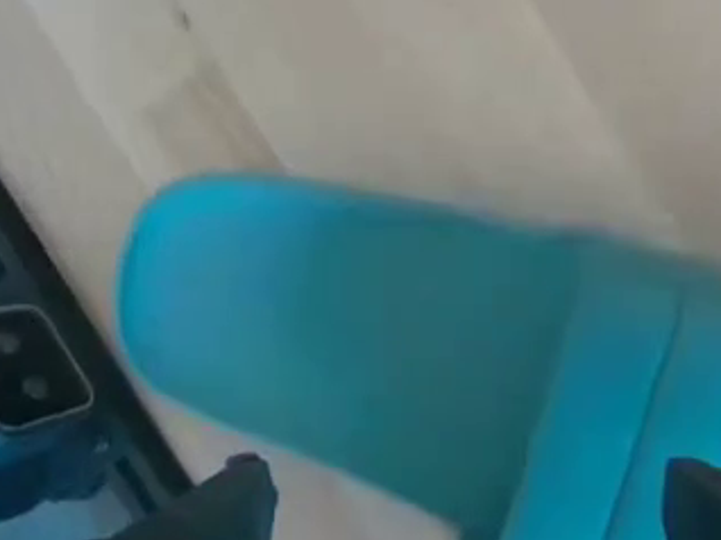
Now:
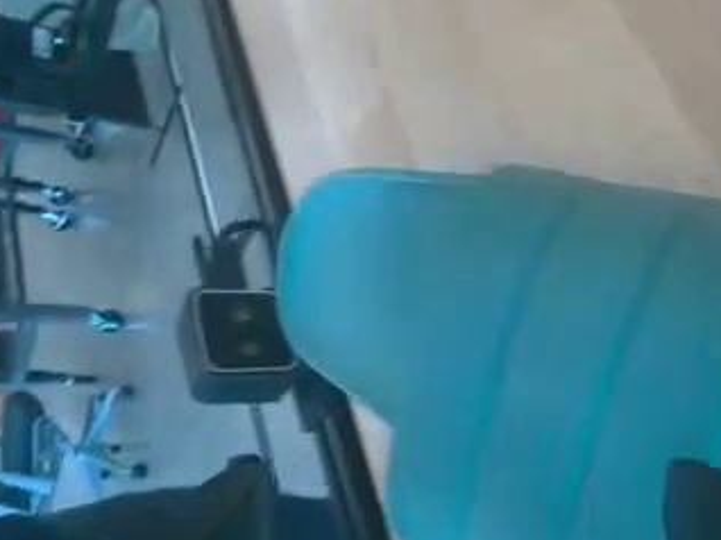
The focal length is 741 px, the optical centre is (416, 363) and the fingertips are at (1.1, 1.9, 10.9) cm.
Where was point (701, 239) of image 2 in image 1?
out of view
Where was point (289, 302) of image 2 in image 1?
[131, 330]
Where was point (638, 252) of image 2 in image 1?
out of view
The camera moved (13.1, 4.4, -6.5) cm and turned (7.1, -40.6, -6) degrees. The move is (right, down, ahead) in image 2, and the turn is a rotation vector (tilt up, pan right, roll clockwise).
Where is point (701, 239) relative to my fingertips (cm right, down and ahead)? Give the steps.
Same point in image 1: out of view, so can't triangulate
Estimated depth ≈ 14.0 cm
Right of the camera = (x - centre x) * depth / focal length = (701 - 416) * 14.0 / 741 = 5.4 cm
Down from the camera = (y - centre y) * depth / focal length = (239 - 363) * 14.0 / 741 = -2.3 cm
From the fingertips = (right, down, depth) - fingertips = (5.4, -2.3, 14.0) - (1.1, 1.9, 10.9) = (4.3, -4.2, 3.1) cm
Between the fingers? no
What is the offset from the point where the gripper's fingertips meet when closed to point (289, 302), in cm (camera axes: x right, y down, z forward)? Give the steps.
Same point in image 1: (131, 330)
Lens distortion: small
Without the rotation = (131, 330) rotated by (-7.1, 40.6, 6) degrees = (679, 425)
Parallax in x = 679 - 289 = 390 px
Pixels from centre = 679 - 416 = 263 px
Depth = (focal length * move right - pixels from centre * move ahead) / parallax = (741 * 13.1 - 263 * (-6.5)) / 390 = (9707.1 - (-1709.5)) / 390 = 11416.6 / 390 = 29.3 cm
Right of the camera = (x - centre x) * depth / focal length = (289 - 416) * 29.3 / 741 = -5.0 cm
Down from the camera = (y - centre y) * depth / focal length = (302 - 363) * 29.3 / 741 = -2.4 cm
From the fingertips = (right, down, depth) - fingertips = (-5.0, -2.4, 29.3) - (1.1, 1.9, 10.9) = (-6.1, -4.3, 18.4) cm
Between the fingers? no
